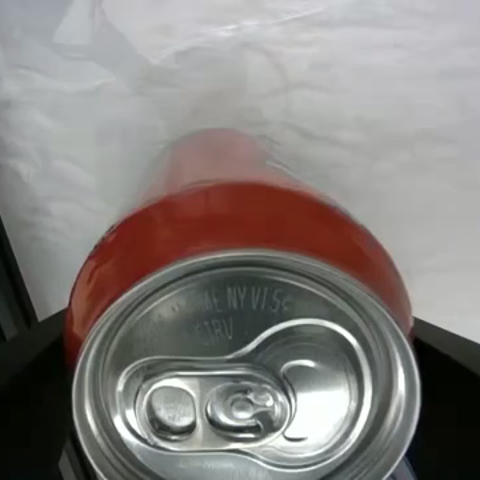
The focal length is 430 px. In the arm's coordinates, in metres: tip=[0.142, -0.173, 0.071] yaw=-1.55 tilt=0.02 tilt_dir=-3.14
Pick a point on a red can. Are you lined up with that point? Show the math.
Red can: pixel (240, 360)
Going straight down, the gripper lands at: (223, 319)
Offset right in the image ≈ -0.001 m
Offset up in the image ≈ 0.014 m (as if seen from straight overhead; perspective puts the point's pixel below the landing spot)
Image right, in the arm's axes = (cos(yaw), sin(yaw)) = (cos(-1.55), sin(-1.55)) = (0.021, -1.000)
Image up, in the arm's axes = (-sin(yaw), cos(yaw)) = (1.000, 0.021)
Move = offset right × image right + offset up × image up = -0.001 × (0.021, -1.000) + 0.014 × (1.000, 0.021) = (0.014, 0.001) m
Goal = tip + move = (0.142, -0.173) + (0.014, 0.001) = (0.156, -0.172) m
Distance to move = √(0.014² + 0.001²) = 0.014 m
Lined up (within 0.02 m)? 0.014 < 0.02, so yes
